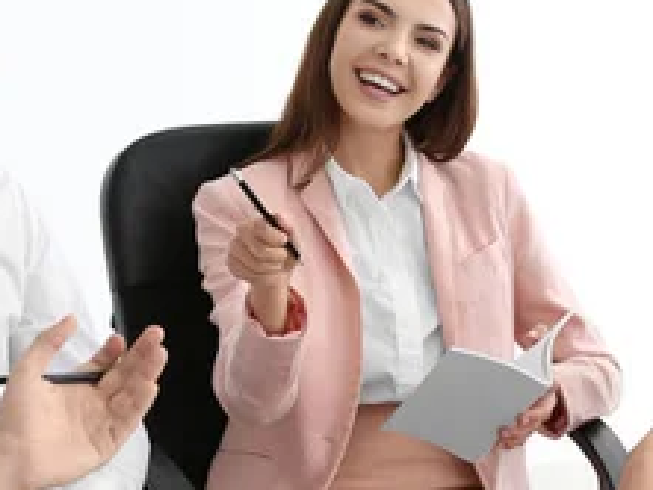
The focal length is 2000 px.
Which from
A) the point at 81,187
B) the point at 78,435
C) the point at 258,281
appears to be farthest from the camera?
the point at 81,187

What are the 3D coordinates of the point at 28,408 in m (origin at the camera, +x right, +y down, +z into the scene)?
(-0.27, 0.15, 1.78)

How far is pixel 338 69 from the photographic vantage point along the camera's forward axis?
2.73 m

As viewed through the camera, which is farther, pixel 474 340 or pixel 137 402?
pixel 474 340

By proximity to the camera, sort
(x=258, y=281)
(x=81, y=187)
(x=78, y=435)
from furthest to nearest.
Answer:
1. (x=81, y=187)
2. (x=258, y=281)
3. (x=78, y=435)

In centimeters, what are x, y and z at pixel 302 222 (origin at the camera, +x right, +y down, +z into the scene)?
(-3, -3, 265)

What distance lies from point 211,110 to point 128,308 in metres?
2.12

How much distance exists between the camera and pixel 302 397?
8.38 feet

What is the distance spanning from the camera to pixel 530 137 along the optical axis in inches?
200

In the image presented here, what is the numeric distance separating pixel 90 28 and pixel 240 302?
7.12ft

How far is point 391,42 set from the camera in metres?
2.70

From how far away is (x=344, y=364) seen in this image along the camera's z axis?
8.49ft

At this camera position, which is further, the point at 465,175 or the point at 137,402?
the point at 465,175

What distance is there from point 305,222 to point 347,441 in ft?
0.99

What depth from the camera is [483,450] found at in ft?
8.09

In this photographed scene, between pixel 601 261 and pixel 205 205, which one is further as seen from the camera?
pixel 601 261

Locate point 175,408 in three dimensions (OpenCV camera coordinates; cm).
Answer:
(-20, 22, 264)

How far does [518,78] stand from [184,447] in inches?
100

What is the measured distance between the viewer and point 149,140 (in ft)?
8.70

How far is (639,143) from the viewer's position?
5.19 meters

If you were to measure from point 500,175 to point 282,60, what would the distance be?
2.04 metres

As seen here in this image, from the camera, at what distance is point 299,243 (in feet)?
8.61

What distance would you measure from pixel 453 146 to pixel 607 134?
2424mm
